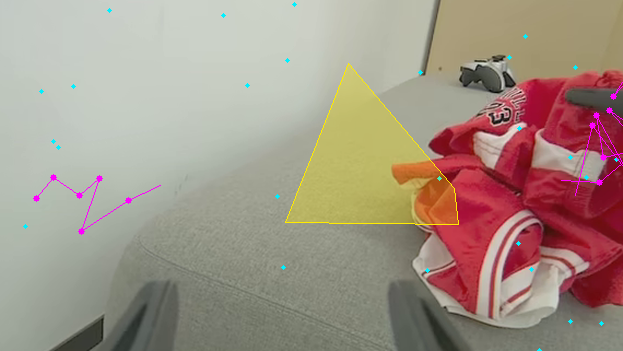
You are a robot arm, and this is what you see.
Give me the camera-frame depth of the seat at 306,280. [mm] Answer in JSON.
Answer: {"estimate_mm": 499}
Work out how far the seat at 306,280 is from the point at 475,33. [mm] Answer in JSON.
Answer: {"estimate_mm": 1716}
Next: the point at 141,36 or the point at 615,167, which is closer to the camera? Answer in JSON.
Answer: {"estimate": "point at 615,167"}
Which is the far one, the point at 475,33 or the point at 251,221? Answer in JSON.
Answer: {"estimate": "point at 475,33"}
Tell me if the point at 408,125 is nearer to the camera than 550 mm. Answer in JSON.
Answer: {"estimate": false}
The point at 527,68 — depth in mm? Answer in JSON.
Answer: {"estimate_mm": 1956}
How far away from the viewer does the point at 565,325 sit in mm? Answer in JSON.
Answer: {"estimate_mm": 454}
